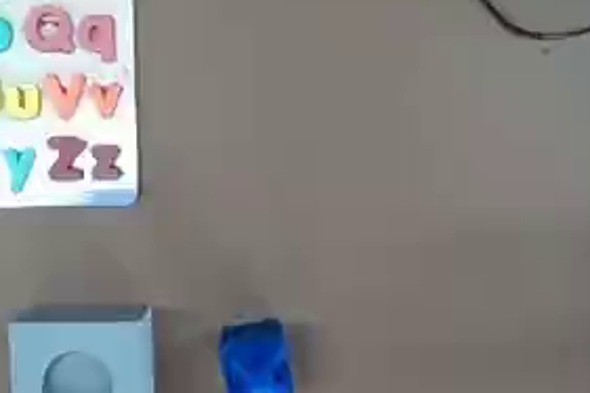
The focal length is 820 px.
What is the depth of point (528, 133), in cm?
60.1
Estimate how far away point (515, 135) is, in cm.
60.2
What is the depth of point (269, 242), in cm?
61.7
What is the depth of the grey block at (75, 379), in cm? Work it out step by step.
True span: about 9.8 cm
Edge pixels: (11, 379), (154, 379)
Span in pixels = 154 - 11 = 143 px
Distance from the camera = focal length * true span / span in pixels = 820 * 9.8 / 143 = 56.2 cm
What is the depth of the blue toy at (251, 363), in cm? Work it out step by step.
True span: about 4.6 cm
Edge pixels: (223, 368), (290, 358)
Span in pixels = sqrt((290 - 223)^2 + (368 - 358)^2) = 68 px
Distance from the camera = focal length * true span / span in pixels = 820 * 4.6 / 68 = 55.5 cm
